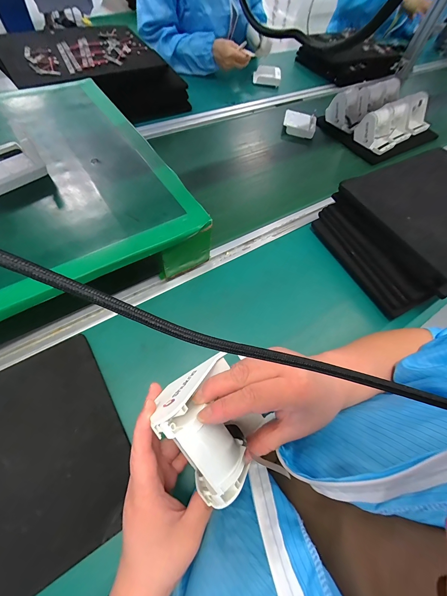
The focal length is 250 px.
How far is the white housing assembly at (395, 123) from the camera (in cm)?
76.5
